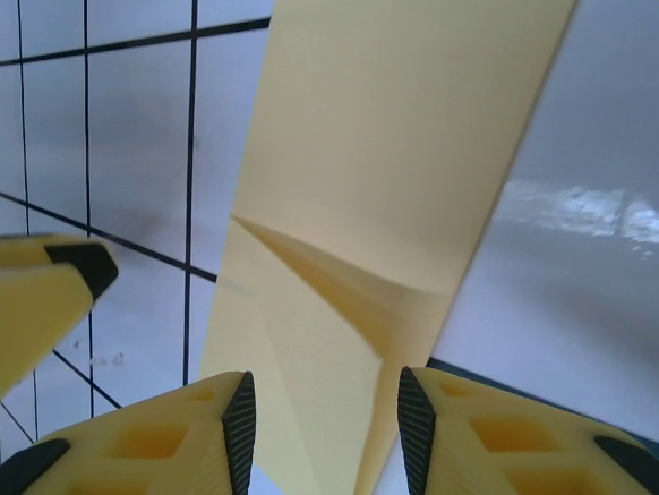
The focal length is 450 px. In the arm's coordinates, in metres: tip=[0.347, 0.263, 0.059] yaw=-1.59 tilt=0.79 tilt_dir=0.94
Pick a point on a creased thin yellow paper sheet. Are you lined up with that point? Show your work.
Creased thin yellow paper sheet: pixel (407, 61)
Spot straight below the gripper: (429, 339)
Gap right in the picture ~ -0.005 m
Gap up in the picture ~ 0.079 m
Picture right, in the arm's axes = (cos(yaw), sin(yaw)) = (cos(-1.59), sin(-1.59)) = (-0.019, -1.000)
Picture up, in the arm's axes = (-sin(yaw), cos(yaw)) = (1.000, -0.019)
Move = gap right * picture right + gap up * picture up = -0.005 * (-0.019, -1.000) + 0.079 * (1.000, -0.019) = (0.079, 0.003) m
Goal = tip + move = (0.347, 0.263) + (0.079, 0.003) = (0.426, 0.266) m
Distance to move = sqrt(0.079**2 + 0.003**2) = 0.079 m
Lined up (within 0.02 m)? 0.079 >= 0.02, so no
